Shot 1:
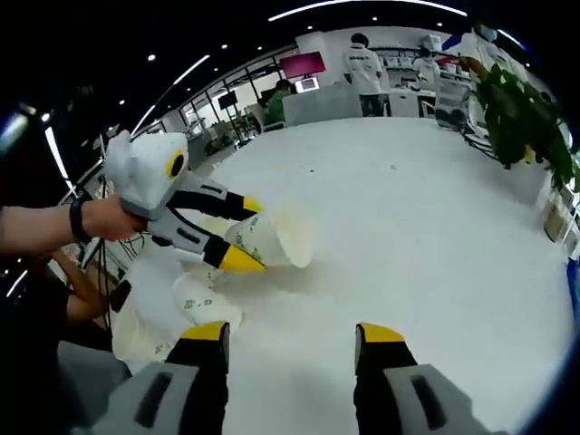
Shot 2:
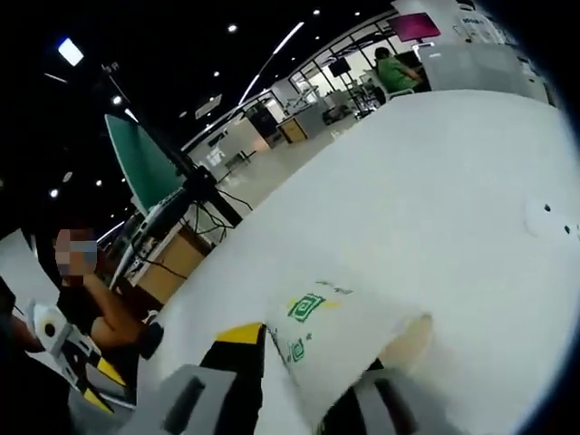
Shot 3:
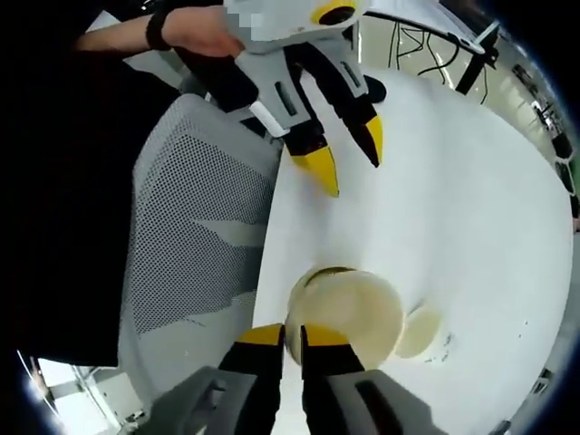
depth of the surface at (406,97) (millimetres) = 229
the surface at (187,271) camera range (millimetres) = 223
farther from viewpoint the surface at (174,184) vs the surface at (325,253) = surface at (325,253)
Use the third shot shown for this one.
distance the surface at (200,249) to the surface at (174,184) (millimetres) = 93
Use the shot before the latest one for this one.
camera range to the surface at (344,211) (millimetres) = 238
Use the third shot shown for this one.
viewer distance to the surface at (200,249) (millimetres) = 232
